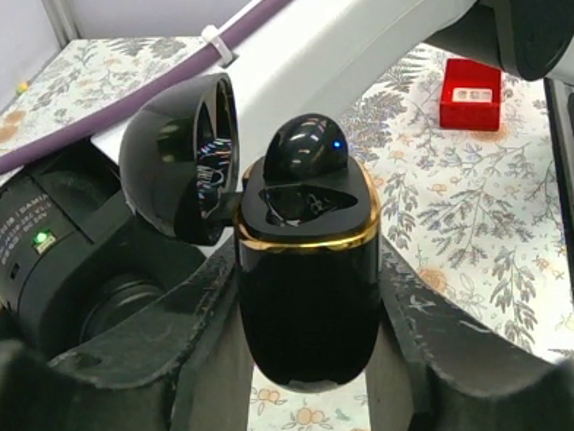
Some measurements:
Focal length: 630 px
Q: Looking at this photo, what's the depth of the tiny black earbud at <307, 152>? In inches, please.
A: 4 in.
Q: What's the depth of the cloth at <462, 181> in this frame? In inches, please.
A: 25 in.
